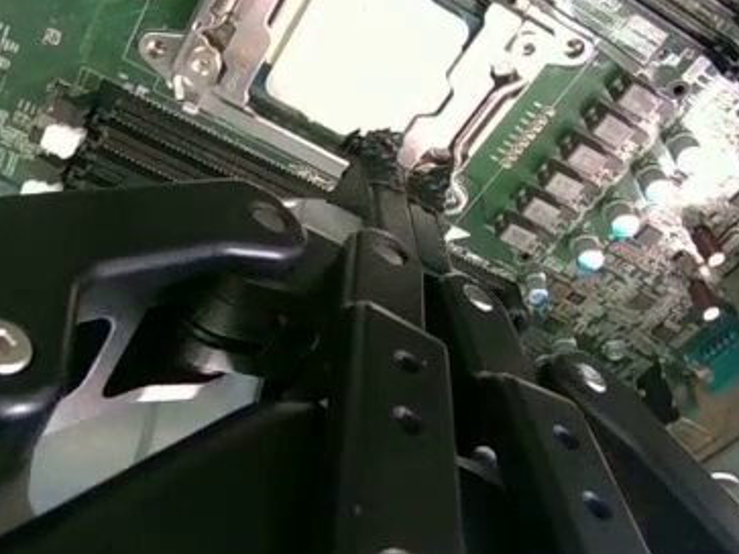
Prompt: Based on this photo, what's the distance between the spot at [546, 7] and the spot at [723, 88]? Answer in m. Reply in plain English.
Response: Roughly 0.055 m.

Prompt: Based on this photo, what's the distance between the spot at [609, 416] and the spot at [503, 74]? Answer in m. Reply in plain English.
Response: Roughly 0.122 m.

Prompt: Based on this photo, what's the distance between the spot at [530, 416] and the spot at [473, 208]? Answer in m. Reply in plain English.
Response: Roughly 0.153 m.

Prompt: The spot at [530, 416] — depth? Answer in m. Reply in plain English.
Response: I'd say 0.095 m.

